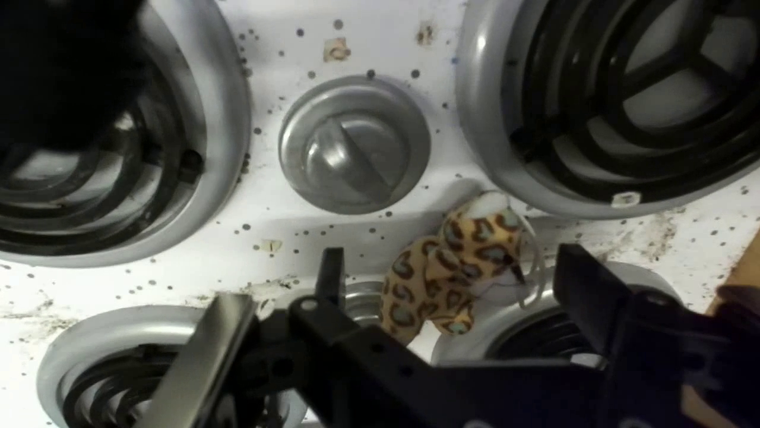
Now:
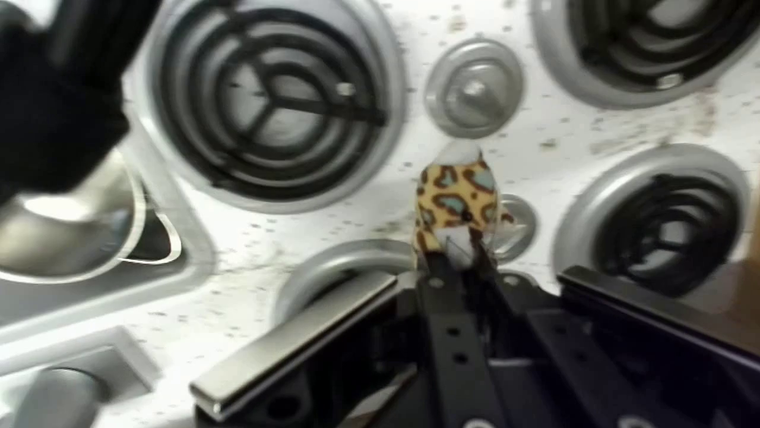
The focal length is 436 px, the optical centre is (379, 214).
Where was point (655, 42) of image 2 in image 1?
[620, 145]
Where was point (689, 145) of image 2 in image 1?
[631, 266]
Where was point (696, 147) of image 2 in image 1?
[639, 270]
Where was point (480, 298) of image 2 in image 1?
on the gripper
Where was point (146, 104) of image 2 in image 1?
out of view
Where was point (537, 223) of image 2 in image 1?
hidden
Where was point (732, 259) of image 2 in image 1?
hidden
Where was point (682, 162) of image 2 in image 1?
hidden
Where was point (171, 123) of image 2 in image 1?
out of view
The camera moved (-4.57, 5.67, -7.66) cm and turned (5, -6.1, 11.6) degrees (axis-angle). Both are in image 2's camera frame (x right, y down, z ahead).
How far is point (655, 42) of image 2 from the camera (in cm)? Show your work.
Same point in image 1: (620, 145)
Lens distortion: small
Corrected for the turn = (620, 145) rotated by (-5, 6.1, -11.6) degrees = (664, 126)
Disparity in y = 126 - 42 = 84 px
Pixels from centre = 126 - 214 = -88 px
Depth = (focal length * move down - pixels from centre * move ahead) / disparity = (436 * 5.67 - (-88) * (-7.66)) / 84 = (2472.12 - 674.08) / 84 = 1798.04 / 84 = 21.4 cm
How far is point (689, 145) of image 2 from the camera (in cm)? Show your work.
Same point in image 1: (631, 266)
Lens distortion: small
Corrected for the turn = (631, 266) rotated by (-5, 6.1, -11.6) degrees = (710, 249)
Disparity in y = 249 - 145 = 104 px
Pixels from centre = 249 - 214 = 35 px
Depth = (focal length * move down - pixels from centre * move ahead) / disparity = (436 * 5.67 - 35 * (-7.66)) / 104 = (2472.12 - (-268.1)) / 104 = 2740.22 / 104 = 26.3 cm
